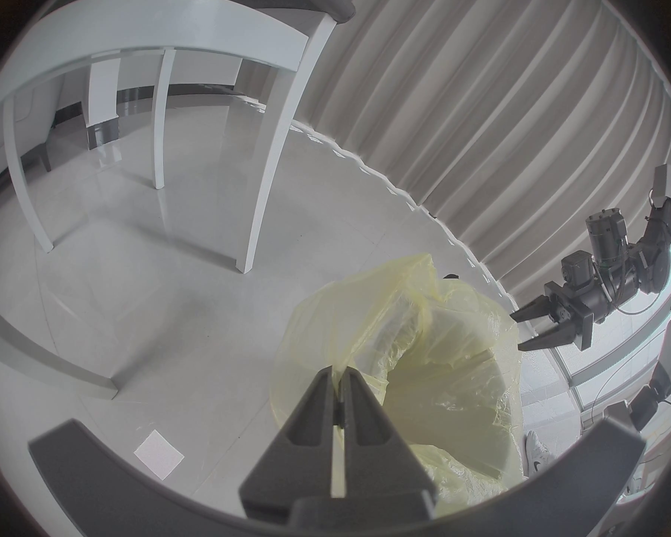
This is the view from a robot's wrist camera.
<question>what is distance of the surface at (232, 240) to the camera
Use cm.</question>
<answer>41.4</answer>
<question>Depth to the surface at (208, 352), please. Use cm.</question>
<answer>26.4</answer>
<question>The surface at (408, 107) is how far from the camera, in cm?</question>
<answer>88.3</answer>
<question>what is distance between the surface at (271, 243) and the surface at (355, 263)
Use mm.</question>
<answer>245</answer>
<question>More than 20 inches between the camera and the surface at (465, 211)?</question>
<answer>yep</answer>
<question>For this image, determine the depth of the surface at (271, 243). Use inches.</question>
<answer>18.3</answer>
